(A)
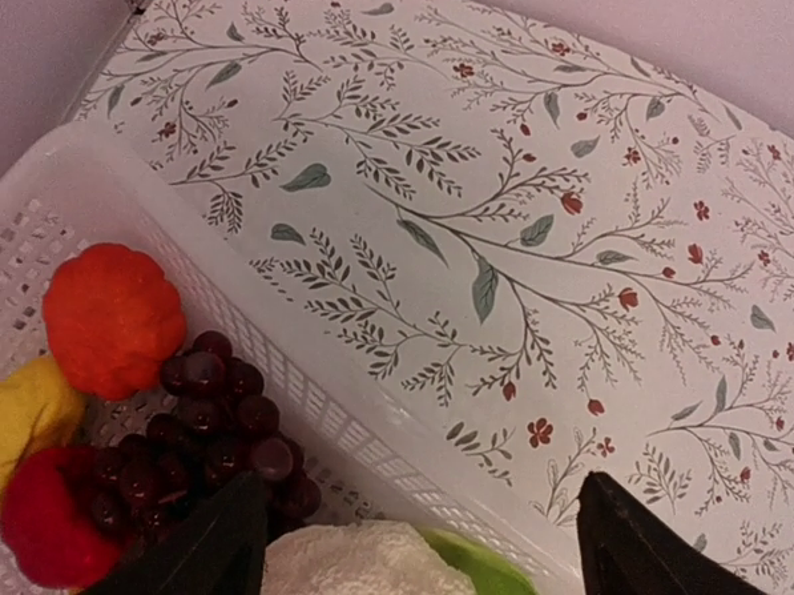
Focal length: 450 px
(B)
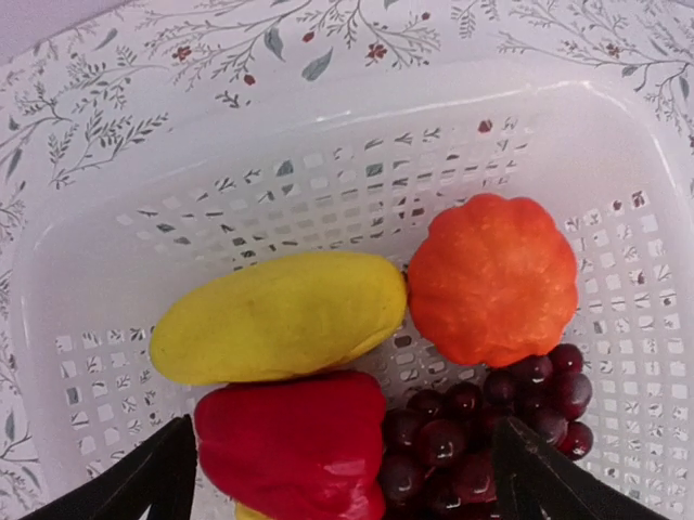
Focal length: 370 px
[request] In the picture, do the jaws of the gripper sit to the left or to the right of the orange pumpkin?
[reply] left
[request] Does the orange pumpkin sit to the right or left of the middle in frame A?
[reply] left
